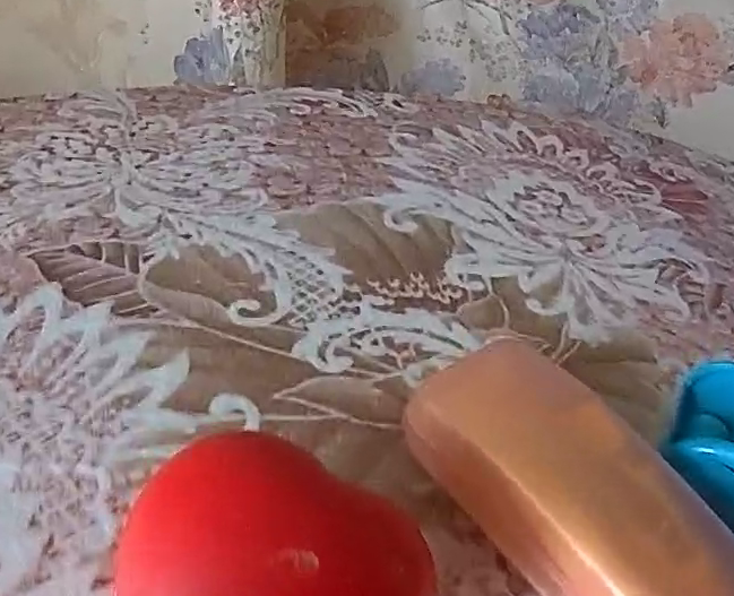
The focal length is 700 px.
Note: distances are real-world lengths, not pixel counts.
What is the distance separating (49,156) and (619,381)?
270 millimetres

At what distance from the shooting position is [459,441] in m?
0.177

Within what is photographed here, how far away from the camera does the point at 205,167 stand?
31.7 cm

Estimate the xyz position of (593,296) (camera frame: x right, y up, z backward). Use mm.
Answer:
(97, 4, -292)

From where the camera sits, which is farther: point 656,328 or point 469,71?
point 469,71

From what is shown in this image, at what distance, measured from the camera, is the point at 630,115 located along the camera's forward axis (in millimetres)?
701

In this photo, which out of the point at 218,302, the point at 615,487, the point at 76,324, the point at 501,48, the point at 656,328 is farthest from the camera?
the point at 501,48

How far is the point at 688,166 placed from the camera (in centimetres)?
46.2

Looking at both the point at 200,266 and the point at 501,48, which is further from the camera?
the point at 501,48

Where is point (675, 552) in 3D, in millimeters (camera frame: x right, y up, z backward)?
(80, -58, -156)

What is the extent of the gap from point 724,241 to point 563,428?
265 millimetres

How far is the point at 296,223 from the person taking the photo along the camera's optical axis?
29.1 cm

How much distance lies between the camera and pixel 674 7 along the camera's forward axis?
625mm

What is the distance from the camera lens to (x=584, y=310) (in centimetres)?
28.2

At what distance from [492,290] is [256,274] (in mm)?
93

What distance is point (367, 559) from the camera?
12.4 centimetres

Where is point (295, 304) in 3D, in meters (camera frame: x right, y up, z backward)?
(-0.025, -0.002, -0.249)

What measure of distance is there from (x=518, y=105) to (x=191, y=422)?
571 millimetres

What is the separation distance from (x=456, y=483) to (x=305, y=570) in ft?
0.237

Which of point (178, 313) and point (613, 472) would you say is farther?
point (178, 313)

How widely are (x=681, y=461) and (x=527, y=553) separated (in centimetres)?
6.4

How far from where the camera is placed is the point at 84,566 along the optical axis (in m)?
0.154

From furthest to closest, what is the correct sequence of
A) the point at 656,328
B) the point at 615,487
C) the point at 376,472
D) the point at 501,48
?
1. the point at 501,48
2. the point at 656,328
3. the point at 376,472
4. the point at 615,487
